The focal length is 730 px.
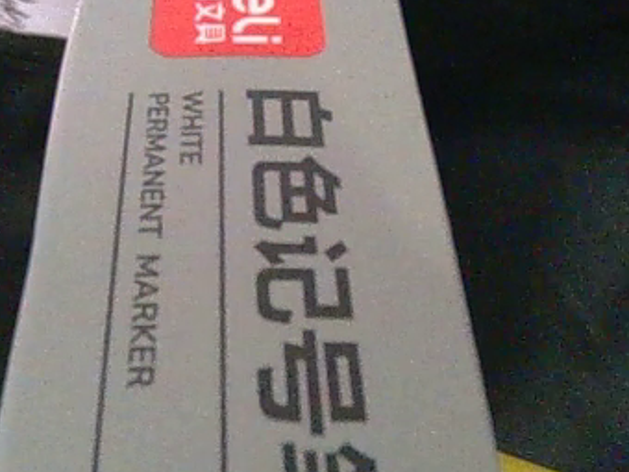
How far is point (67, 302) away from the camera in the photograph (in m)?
0.06

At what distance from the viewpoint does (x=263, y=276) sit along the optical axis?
0.06 m

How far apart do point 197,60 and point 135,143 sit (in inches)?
0.43

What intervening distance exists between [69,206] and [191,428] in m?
0.02

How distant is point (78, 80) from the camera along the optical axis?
0.07 m

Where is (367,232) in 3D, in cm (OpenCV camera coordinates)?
(0.4, 0.0, 6.1)

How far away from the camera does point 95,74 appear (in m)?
0.07

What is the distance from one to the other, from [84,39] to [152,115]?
1.2cm

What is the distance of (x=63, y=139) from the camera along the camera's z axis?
0.06 m

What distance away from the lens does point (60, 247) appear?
0.06 meters

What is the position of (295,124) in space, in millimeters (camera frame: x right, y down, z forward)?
(-2, -10, 65)

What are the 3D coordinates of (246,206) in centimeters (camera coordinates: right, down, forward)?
(-0.6, -0.2, 6.0)

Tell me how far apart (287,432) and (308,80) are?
33 mm

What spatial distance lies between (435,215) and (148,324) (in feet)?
0.08

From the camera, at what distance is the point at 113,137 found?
0.204 ft

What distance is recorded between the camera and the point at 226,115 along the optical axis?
64mm

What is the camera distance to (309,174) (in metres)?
0.06
